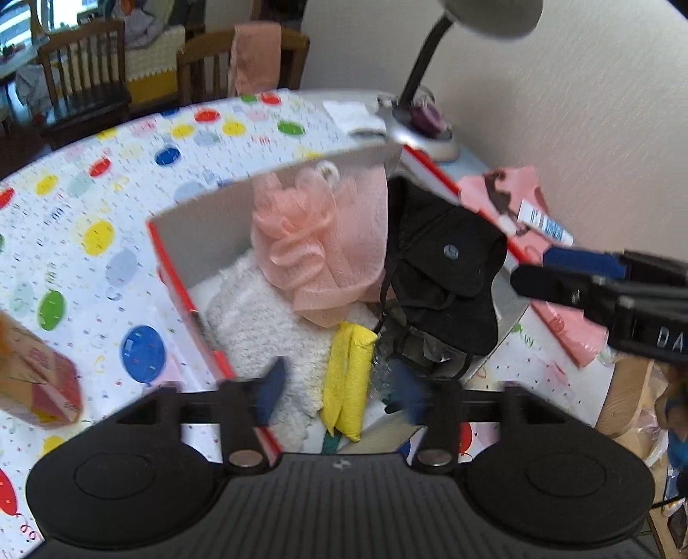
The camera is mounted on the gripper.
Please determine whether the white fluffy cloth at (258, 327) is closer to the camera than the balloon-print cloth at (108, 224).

Yes.

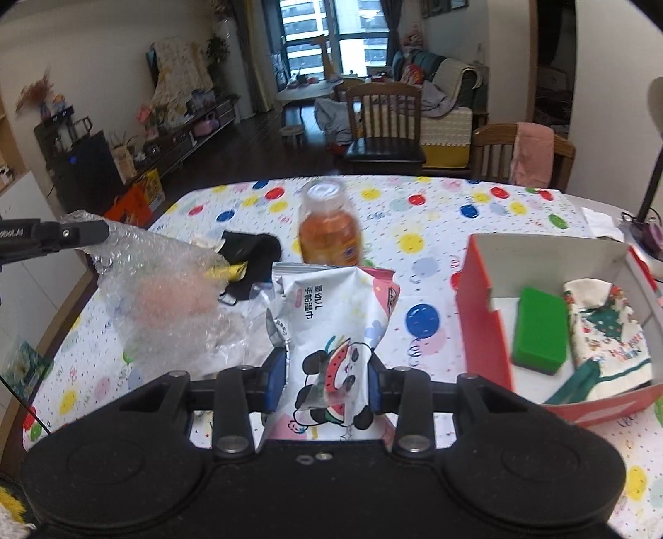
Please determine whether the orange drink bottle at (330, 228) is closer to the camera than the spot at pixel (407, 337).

Yes.

